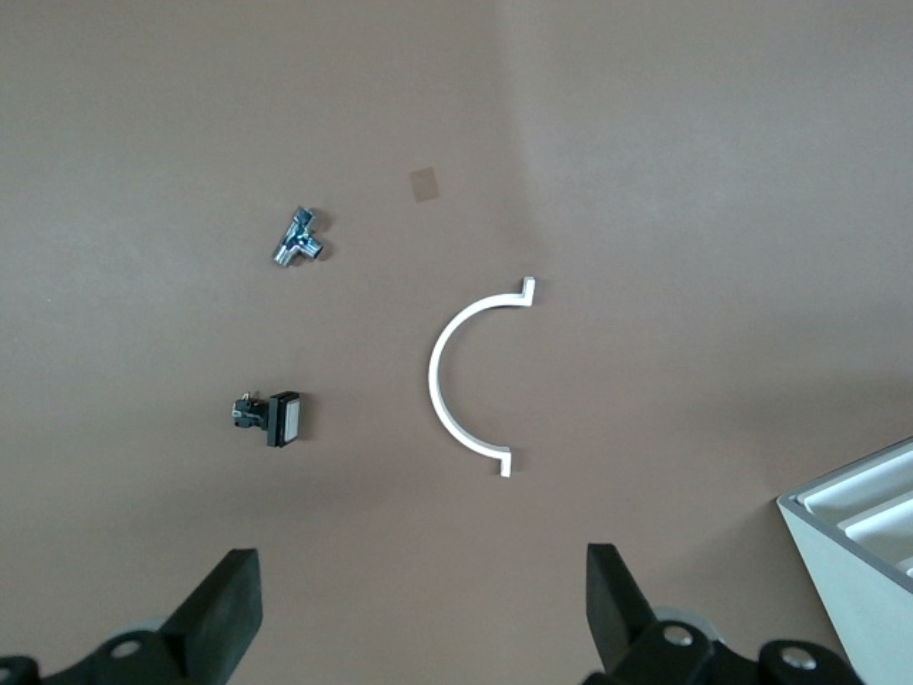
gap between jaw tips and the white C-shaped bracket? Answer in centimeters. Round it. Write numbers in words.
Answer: thirty-nine centimetres
